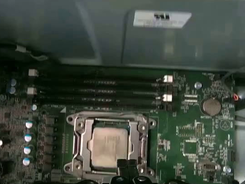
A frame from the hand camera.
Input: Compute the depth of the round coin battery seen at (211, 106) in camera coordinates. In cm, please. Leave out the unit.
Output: 20.6
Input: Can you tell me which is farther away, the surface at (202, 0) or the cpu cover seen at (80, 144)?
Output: cpu cover seen at (80, 144)
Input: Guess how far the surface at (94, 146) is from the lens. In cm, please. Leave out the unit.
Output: 19.5
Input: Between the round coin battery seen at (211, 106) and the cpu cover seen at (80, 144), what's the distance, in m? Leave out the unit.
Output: 0.153
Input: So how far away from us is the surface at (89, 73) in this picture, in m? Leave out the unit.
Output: 0.210
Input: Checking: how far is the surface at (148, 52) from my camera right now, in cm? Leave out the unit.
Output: 16.2
